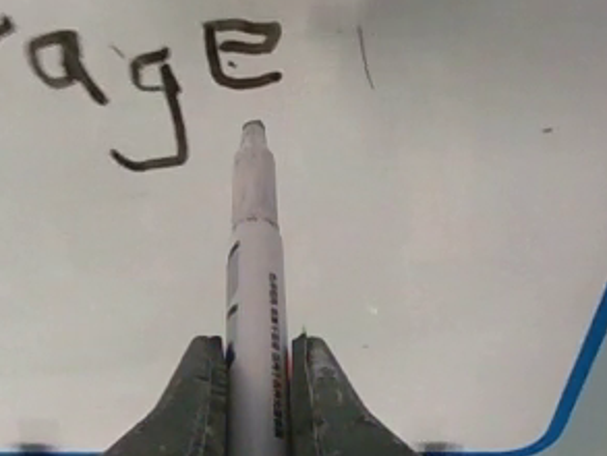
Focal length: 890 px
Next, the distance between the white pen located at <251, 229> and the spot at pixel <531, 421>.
approx. 20.5 cm

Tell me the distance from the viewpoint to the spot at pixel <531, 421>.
approx. 32.6 cm

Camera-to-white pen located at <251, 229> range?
approx. 15.6 cm

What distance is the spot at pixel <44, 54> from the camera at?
approx. 21.1 cm

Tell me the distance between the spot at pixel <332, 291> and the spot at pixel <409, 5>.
approx. 9.7 cm

